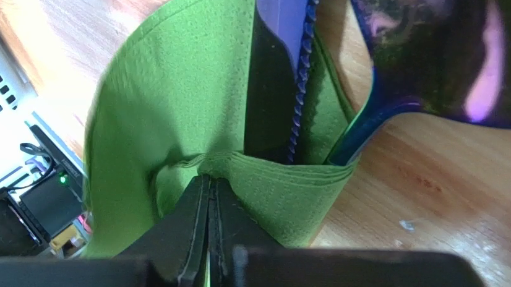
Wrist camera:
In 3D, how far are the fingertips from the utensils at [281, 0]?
~3.5 inches.
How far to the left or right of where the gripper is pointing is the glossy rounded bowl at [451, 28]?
Right by 1.3 inches.
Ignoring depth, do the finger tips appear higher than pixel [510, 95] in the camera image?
No.
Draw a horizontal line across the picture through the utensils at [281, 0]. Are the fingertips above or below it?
Below.
